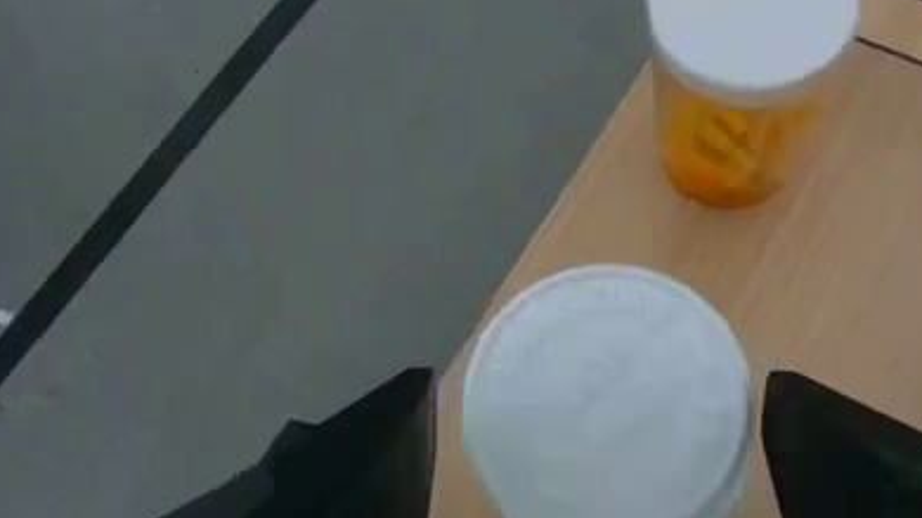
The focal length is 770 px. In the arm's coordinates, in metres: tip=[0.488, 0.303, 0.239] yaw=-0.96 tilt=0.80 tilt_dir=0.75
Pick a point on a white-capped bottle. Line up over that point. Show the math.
White-capped bottle: pixel (606, 415)
Spot straight below the gripper: (615, 413)
Offset right in the image: about -0.001 m
Offset up in the image: about 0.000 m
Image right, in the arm's axes = (cos(yaw), sin(yaw)) = (cos(-0.96), sin(-0.96)) = (0.574, -0.819)
Image up, in the arm's axes = (-sin(yaw), cos(yaw)) = (0.819, 0.574)
Move = offset right * image right + offset up * image up = -0.001 * (0.574, -0.819) + 0.000 * (0.819, 0.574) = (-0.001, 0.001) m
Goal = tip + move = (0.488, 0.303) + (-0.001, 0.001) = (0.487, 0.304) m
Distance to move = sqrt((-0.001)^2 + 0.001^2) = 0.001 m
Lined up before moving (within 0.02 m)? 0.001 < 0.02, so yes
